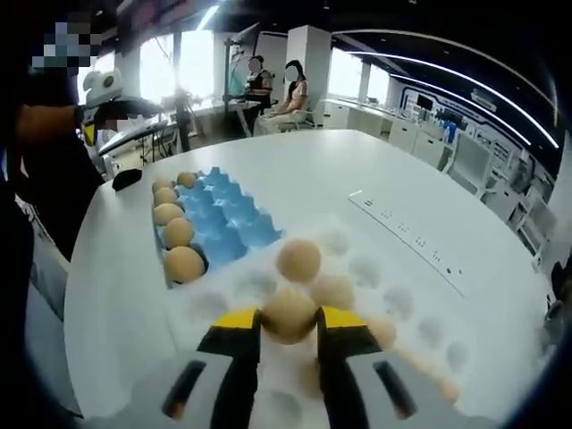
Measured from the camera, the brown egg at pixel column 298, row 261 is 17.1 centimeters away.
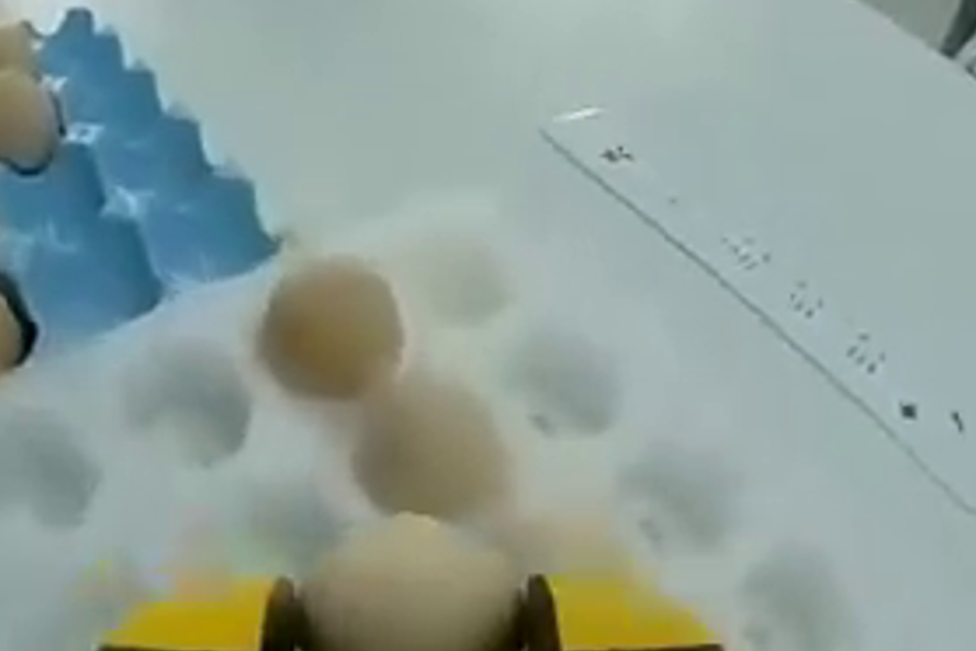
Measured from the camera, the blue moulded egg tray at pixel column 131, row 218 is 24.7 centimeters away.
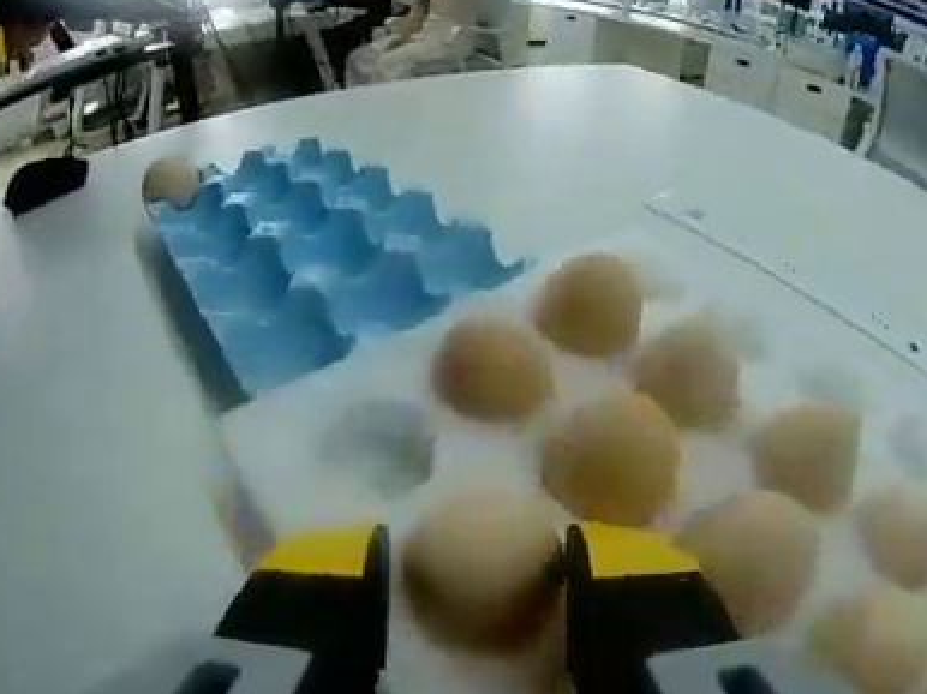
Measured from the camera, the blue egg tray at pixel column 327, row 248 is 24.5 centimeters away.
